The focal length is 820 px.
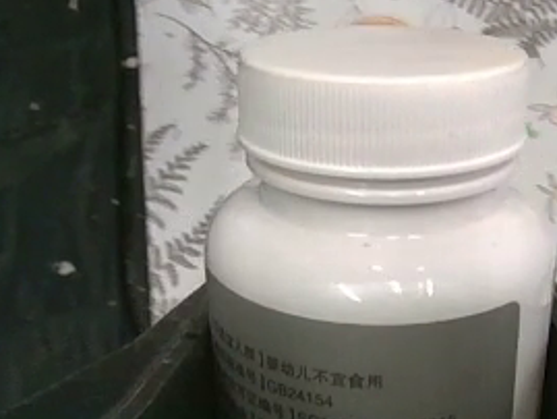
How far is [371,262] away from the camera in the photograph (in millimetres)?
97

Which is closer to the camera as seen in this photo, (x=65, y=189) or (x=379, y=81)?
(x=379, y=81)

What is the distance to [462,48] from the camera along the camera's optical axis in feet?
0.351

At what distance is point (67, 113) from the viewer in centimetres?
40.1

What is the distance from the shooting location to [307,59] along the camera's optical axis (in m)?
0.102

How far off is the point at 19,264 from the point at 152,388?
0.289 metres

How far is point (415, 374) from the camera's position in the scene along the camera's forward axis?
0.322 feet

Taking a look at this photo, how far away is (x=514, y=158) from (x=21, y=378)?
28.8cm

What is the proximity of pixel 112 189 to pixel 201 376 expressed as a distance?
10.67 inches

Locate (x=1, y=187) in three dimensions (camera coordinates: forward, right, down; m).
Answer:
(0.388, -0.124, -0.010)

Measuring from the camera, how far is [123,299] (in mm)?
354

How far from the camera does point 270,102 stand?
9.9 cm

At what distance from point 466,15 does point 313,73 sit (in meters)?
0.308

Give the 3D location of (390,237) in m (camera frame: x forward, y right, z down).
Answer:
(0.098, 0.014, 0.003)

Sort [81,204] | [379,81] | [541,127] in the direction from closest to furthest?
[379,81] < [541,127] < [81,204]

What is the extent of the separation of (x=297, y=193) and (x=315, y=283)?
11 millimetres

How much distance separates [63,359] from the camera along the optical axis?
0.348 m

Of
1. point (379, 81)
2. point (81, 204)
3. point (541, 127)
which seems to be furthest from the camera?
point (81, 204)

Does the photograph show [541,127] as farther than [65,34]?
No

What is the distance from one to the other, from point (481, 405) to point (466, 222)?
2.4cm

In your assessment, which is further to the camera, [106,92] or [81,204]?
[106,92]

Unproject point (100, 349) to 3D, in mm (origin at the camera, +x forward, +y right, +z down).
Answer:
(347, -71, 57)

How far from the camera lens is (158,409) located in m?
0.097
